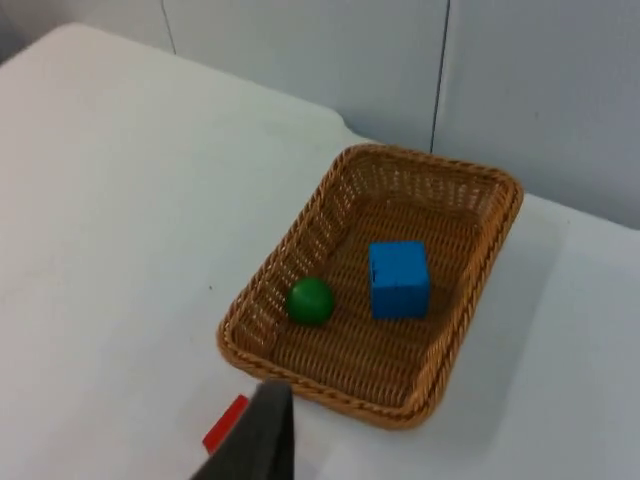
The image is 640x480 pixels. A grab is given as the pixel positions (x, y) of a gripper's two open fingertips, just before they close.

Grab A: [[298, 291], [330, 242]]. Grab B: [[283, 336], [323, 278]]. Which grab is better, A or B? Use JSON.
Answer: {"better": "B", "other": "finger_hits_object"}

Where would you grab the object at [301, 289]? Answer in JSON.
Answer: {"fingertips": [[299, 340], [332, 284]]}

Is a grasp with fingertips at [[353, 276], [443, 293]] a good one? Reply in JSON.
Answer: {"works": true}

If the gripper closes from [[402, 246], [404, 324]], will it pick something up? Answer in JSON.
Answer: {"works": true}

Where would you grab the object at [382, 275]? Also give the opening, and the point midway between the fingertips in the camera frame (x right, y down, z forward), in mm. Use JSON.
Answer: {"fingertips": [[358, 286], [435, 280]], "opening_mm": 70, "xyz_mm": [72, 24, 559]}

